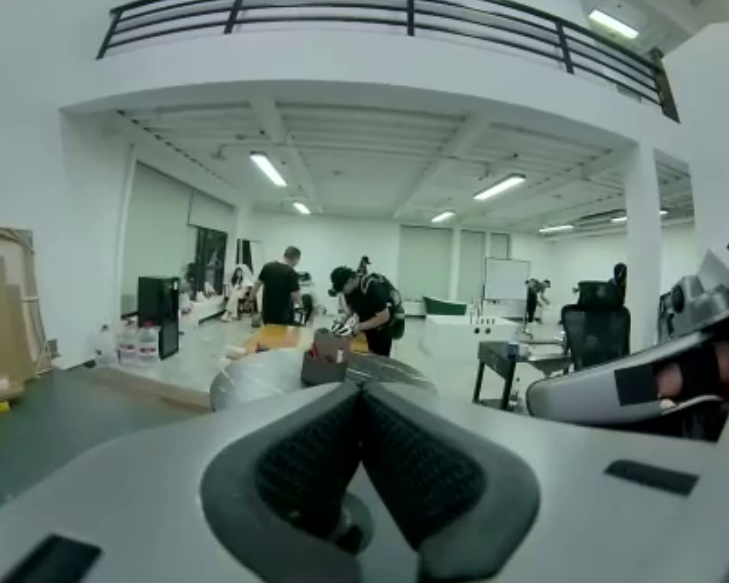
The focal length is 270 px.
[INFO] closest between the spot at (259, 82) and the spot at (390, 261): spot at (259, 82)
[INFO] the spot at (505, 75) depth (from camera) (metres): 1.60
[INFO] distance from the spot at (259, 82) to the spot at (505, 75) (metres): 1.88
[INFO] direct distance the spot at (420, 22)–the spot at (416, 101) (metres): 0.86
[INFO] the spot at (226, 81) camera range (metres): 1.52
